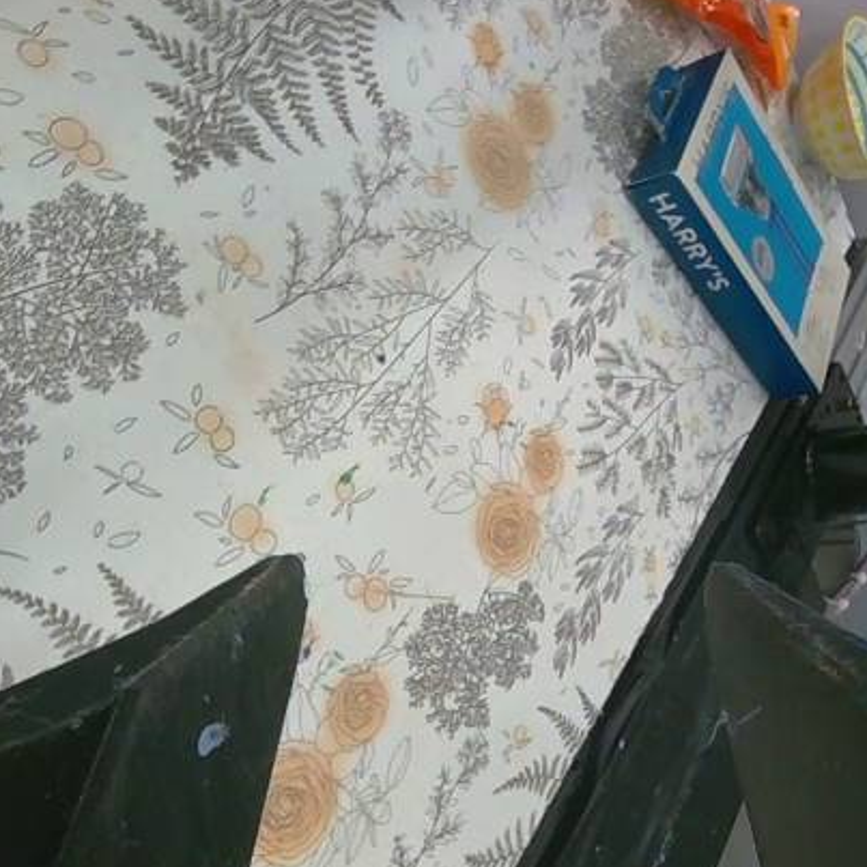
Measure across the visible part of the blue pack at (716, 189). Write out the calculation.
True size ≈ 21.4 cm
Endpoints: (656, 81), (822, 380)
Size in the image = sqrt((822 - 656)^2 + (380 - 81)^2) = 342 px
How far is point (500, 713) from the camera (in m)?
0.368
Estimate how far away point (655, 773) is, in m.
0.448
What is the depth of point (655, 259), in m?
0.484
